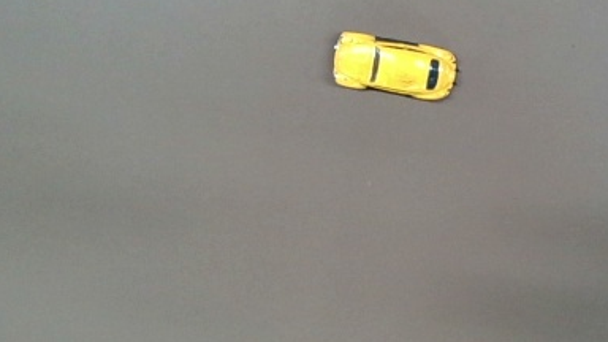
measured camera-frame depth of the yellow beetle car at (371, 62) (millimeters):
517
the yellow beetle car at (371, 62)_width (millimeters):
43
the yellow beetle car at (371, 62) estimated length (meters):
0.11
